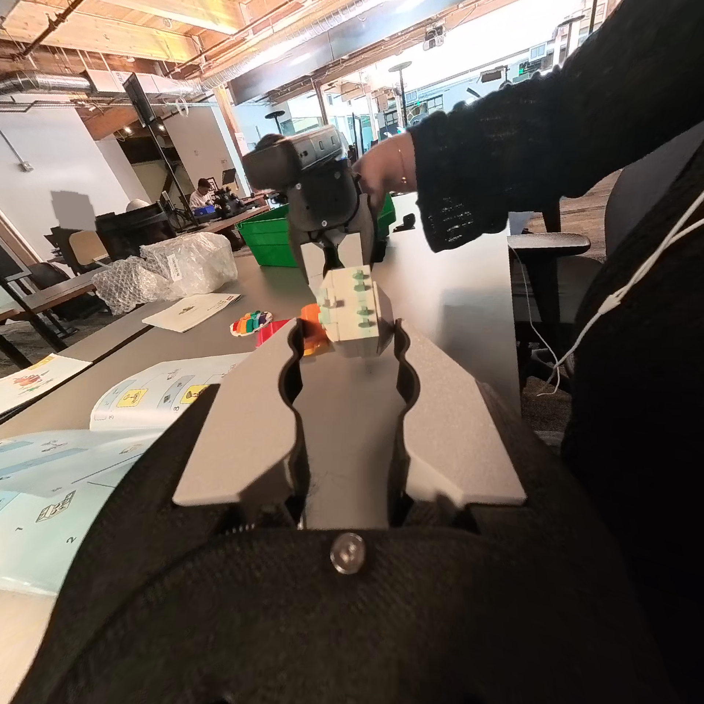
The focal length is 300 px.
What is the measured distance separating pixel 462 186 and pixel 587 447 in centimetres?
26.9

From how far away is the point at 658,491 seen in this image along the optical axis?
13.2 centimetres

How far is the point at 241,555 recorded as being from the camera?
5.0 centimetres

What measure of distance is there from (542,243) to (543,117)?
38.5 cm

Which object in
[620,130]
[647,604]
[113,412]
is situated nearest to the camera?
[647,604]

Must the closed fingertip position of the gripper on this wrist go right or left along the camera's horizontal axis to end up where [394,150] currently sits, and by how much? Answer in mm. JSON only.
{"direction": "right", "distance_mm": 45}

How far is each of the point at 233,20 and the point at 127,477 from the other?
752.3cm

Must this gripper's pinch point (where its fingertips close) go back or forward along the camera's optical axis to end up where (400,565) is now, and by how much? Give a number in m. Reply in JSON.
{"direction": "back", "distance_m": 0.103}

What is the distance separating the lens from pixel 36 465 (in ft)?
0.624

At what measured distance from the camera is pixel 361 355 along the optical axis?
0.140 m

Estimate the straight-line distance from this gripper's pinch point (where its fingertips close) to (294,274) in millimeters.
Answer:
480

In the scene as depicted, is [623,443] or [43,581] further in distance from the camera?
[43,581]

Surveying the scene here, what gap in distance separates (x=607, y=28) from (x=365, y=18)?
6.784 metres

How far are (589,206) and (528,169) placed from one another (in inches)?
135.49

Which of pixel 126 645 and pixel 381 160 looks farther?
pixel 381 160

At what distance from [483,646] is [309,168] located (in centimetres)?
25.9

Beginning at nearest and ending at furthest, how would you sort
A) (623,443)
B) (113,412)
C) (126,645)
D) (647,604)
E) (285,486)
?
(126,645)
(285,486)
(647,604)
(623,443)
(113,412)

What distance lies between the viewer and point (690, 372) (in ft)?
0.417

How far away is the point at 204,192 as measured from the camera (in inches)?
176.67

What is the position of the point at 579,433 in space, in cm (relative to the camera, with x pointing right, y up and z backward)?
(14.3, -5.2, -18.6)

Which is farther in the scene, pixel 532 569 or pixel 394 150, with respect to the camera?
pixel 394 150

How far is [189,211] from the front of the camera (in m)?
2.988

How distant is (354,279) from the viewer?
0.127 meters

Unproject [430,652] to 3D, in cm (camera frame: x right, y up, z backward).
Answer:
(1.1, -4.1, -4.0)

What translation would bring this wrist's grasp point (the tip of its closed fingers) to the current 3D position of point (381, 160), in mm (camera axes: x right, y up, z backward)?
(30, 184, -154)

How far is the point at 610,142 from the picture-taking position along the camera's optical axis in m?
0.266

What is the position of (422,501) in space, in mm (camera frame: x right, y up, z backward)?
(17, -37, -72)
